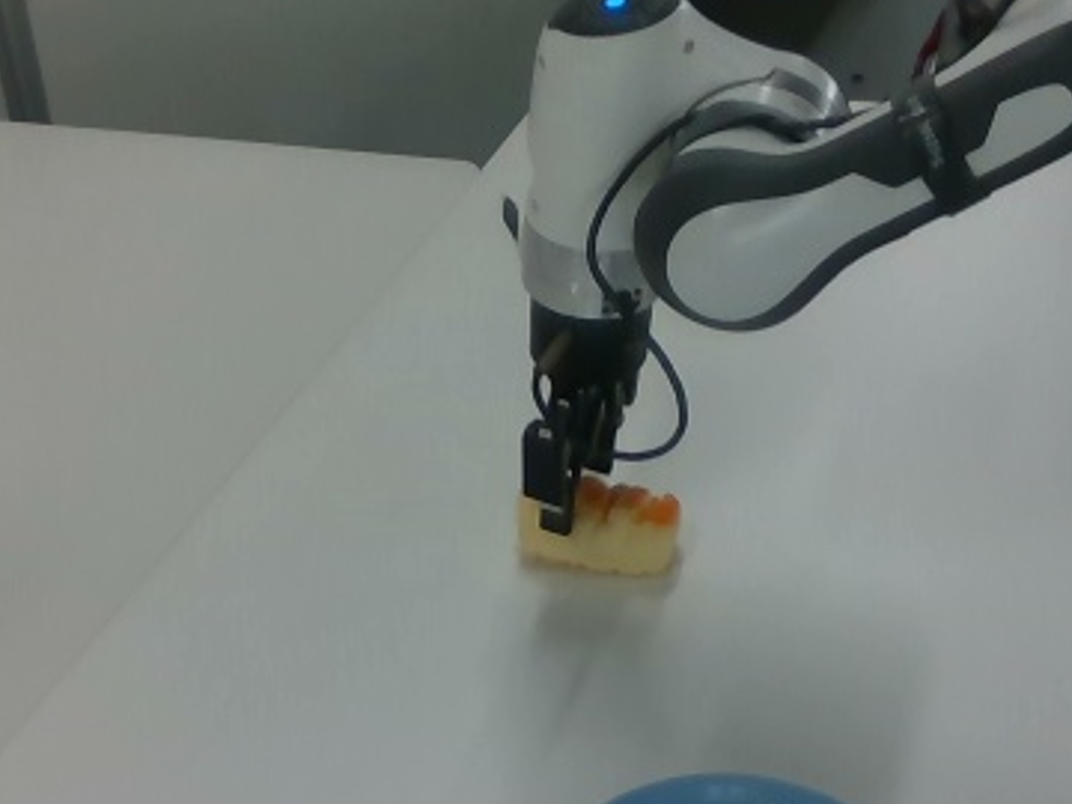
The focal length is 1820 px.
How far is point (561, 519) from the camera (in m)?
1.180
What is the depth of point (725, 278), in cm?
92.1
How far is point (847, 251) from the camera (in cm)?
91.4
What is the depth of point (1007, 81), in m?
0.852
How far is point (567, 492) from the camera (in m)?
1.157
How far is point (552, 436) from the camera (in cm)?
110.5
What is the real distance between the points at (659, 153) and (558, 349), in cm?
14.5
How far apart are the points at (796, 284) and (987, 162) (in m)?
0.109
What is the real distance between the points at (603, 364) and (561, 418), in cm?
4.3
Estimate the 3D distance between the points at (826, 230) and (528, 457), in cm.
27.6
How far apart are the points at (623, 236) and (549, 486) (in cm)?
18.1
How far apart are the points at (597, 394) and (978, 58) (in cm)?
34.3
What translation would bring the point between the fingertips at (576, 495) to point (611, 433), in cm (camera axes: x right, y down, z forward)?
2.3, -4.2, -0.6
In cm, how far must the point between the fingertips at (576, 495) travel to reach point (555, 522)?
4.8
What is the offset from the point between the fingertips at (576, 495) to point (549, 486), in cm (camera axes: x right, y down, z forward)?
-2.3, -0.2, -7.6
